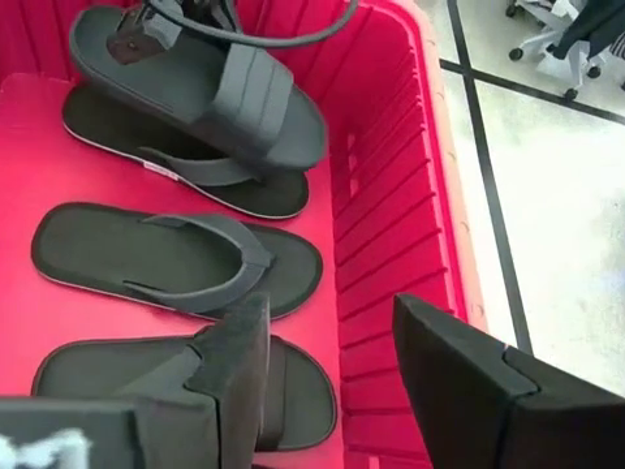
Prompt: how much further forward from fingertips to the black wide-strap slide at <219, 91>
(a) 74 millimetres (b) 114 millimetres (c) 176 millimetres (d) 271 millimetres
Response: d

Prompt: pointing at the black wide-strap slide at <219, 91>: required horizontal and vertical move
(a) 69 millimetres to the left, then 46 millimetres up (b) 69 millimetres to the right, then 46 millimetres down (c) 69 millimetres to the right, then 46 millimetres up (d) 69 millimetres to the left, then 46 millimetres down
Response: a

